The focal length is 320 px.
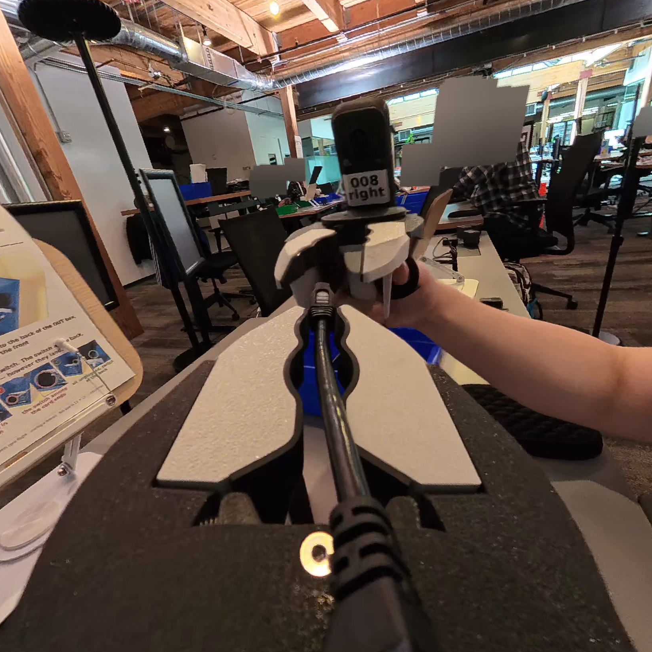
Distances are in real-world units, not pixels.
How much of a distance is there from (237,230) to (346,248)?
1177 mm

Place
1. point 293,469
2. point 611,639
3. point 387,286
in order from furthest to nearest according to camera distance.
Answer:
point 387,286
point 293,469
point 611,639

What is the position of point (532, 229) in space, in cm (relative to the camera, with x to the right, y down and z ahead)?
(125.9, -58.3, 195.4)

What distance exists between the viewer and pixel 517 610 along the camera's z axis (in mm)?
44

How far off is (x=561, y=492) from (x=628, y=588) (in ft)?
0.302

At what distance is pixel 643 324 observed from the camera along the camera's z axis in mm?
1943

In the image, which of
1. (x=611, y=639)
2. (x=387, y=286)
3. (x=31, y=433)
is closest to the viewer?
(x=611, y=639)

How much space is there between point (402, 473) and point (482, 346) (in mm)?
330

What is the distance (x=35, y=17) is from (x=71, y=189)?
4.364ft

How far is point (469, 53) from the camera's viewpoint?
492.1cm

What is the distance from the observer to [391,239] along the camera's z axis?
195 mm

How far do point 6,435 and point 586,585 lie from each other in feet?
1.473

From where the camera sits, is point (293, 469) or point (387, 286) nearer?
point (293, 469)

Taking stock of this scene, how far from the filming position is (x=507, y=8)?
4.277m

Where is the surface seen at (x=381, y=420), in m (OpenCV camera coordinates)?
(0.014, 0.023, 0.077)

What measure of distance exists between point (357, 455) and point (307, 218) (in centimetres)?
503.0

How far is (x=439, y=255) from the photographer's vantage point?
145.0 cm

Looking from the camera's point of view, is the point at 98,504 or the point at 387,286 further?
the point at 387,286

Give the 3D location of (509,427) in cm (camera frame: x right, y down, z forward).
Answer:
(24.6, 13.5, 42.7)

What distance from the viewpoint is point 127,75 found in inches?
192.80

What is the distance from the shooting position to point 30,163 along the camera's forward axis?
235.4 cm

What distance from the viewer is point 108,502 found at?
59 millimetres

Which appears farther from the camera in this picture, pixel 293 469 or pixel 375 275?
pixel 375 275
